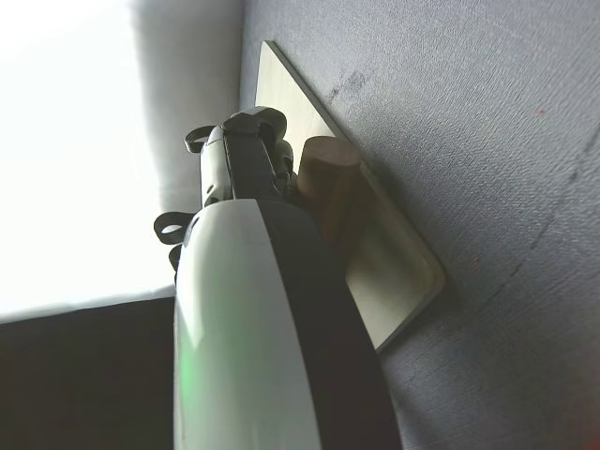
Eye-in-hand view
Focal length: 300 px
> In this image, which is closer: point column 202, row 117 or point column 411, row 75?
Point column 411, row 75
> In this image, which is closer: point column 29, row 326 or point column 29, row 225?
Point column 29, row 225
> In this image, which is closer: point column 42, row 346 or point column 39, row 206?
Point column 39, row 206
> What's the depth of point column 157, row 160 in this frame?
14.5 in
